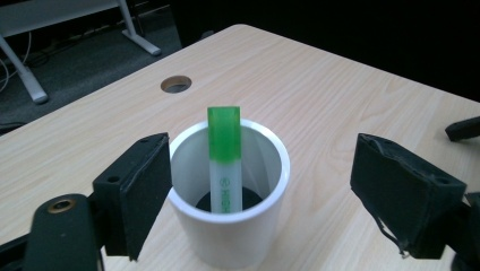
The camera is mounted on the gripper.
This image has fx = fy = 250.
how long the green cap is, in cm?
4.1
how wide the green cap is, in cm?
2.3
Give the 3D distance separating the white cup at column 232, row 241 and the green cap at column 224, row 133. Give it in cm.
7.3
